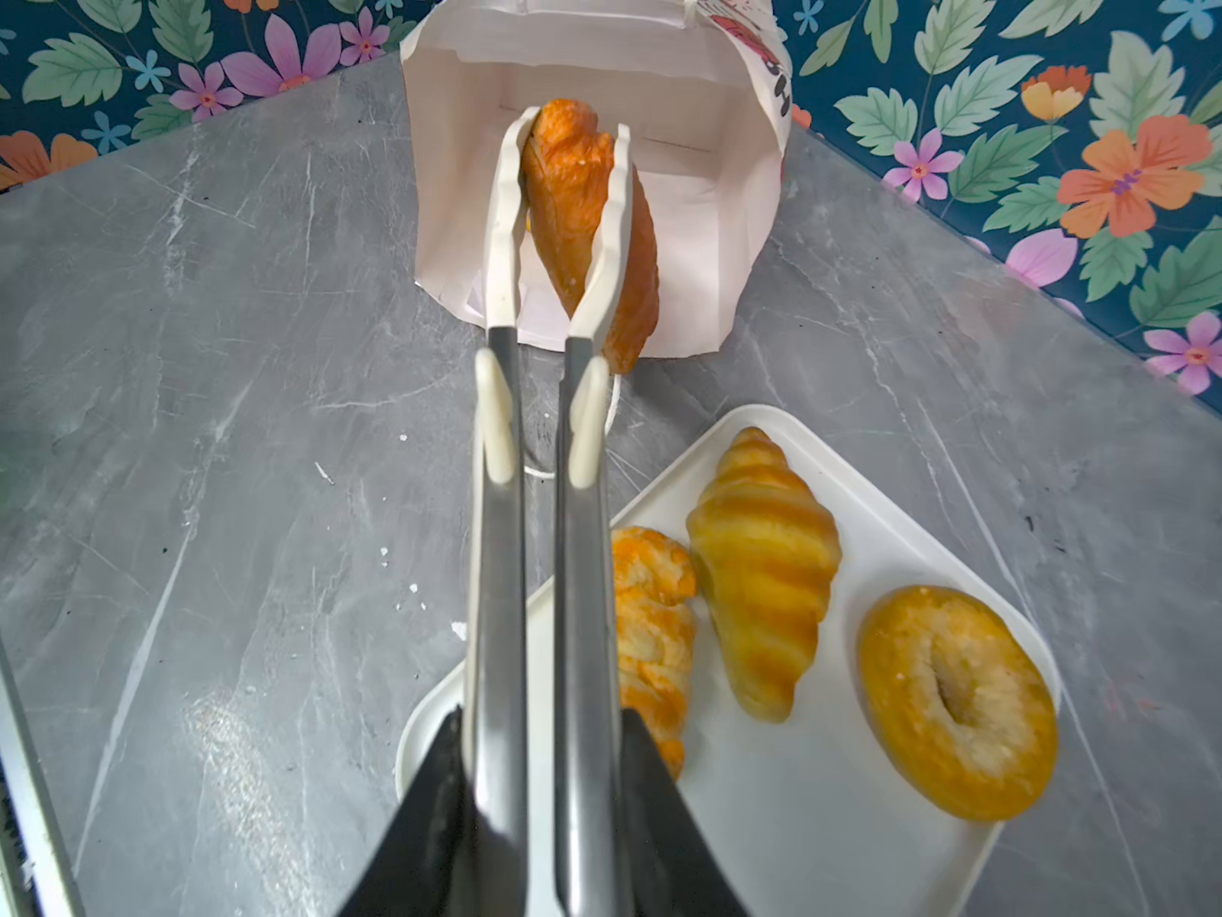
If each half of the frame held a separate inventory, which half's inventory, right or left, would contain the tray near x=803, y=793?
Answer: right
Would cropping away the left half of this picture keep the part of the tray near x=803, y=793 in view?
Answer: yes
